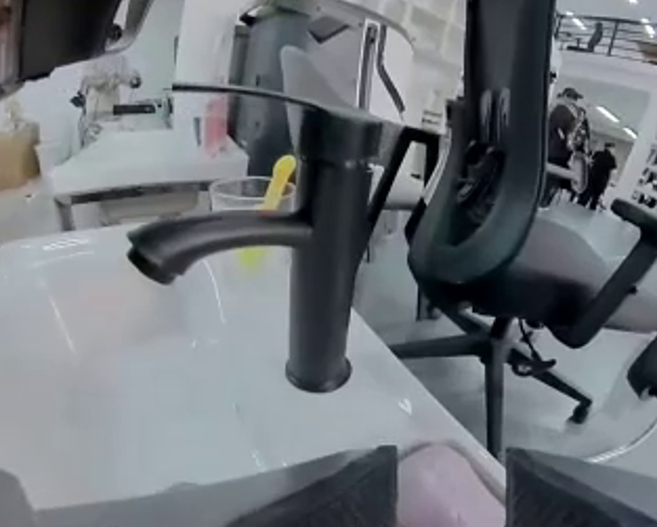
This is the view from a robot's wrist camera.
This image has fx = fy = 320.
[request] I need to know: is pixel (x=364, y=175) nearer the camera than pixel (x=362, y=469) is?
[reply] No.
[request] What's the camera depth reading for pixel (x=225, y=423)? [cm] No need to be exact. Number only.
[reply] 21
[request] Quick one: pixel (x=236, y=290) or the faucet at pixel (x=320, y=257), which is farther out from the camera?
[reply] pixel (x=236, y=290)
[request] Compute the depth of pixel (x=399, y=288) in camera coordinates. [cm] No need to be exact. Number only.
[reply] 121
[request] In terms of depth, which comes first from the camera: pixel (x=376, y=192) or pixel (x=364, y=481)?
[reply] pixel (x=364, y=481)
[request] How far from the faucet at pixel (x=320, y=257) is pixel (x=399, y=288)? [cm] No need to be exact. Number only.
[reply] 106
